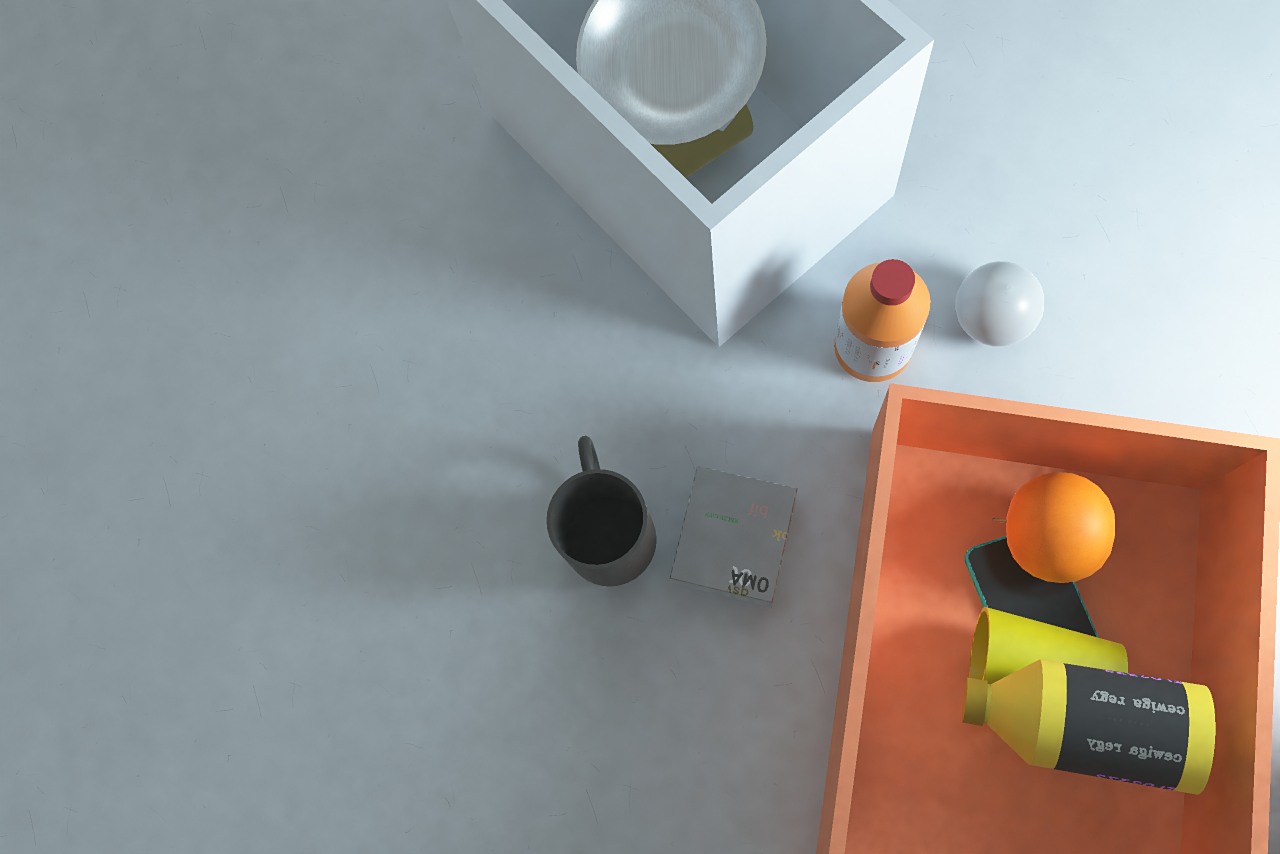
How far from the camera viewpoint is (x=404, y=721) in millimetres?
887

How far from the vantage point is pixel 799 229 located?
86.4cm

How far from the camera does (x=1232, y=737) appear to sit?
2.470 ft

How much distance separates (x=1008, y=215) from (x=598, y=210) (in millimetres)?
342

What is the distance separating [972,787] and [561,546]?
1.139 ft

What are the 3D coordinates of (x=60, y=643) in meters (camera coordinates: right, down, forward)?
(-0.469, 0.175, 0.929)

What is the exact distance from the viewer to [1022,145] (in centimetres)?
97.4

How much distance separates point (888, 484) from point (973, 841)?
271 mm

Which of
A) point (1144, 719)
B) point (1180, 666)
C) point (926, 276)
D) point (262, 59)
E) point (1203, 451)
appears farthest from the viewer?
point (262, 59)

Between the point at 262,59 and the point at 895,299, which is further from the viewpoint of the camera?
the point at 262,59

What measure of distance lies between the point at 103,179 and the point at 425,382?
371mm

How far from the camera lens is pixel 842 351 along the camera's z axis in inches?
35.72

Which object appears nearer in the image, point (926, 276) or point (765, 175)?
point (765, 175)

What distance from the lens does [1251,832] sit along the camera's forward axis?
0.704m

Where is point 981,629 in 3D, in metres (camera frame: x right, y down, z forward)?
(0.254, 0.150, 0.854)

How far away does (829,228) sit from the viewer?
91.5 centimetres

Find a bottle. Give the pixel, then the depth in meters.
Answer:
(1101, 723), 0.722 meters

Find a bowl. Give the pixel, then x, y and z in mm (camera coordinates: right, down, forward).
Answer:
[673, 62], at (25, -272, 856)

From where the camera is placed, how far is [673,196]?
0.752m
